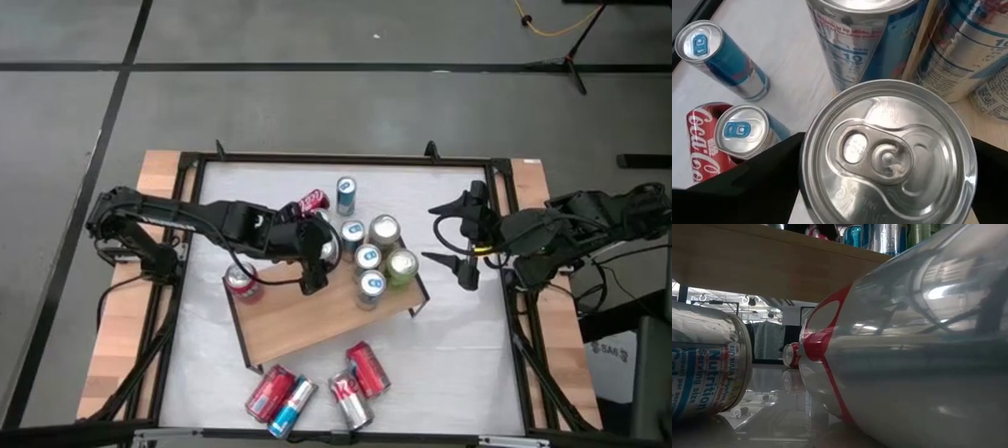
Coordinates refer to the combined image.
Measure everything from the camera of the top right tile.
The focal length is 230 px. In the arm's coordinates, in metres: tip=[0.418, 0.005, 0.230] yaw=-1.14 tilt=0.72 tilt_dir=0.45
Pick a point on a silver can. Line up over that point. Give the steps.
Silver can: pixel (888, 157)
Where the gripper would land: (876, 141)
Error right in the image ≈ 0.001 m
Error up in the image ≈ -0.013 m
Image right, in the arm's axes = (cos(yaw), sin(yaw)) = (cos(-1.14), sin(-1.14)) = (0.418, -0.909)
Image up, in the arm's axes = (-sin(yaw), cos(yaw)) = (0.909, 0.418)
Move = error right × image right + error up × image up = 0.001 × (0.418, -0.909) + (-0.013) × (0.909, 0.418) = (-0.011, -0.006) m
New position = tip + move = (0.418, 0.005) + (-0.011, -0.006) = (0.407, -0.001) m
Length of the move = √((-0.011)² + (-0.006)²) = 0.013 m
Already lined up (within 0.02 m)? 0.013 < 0.02, so yes
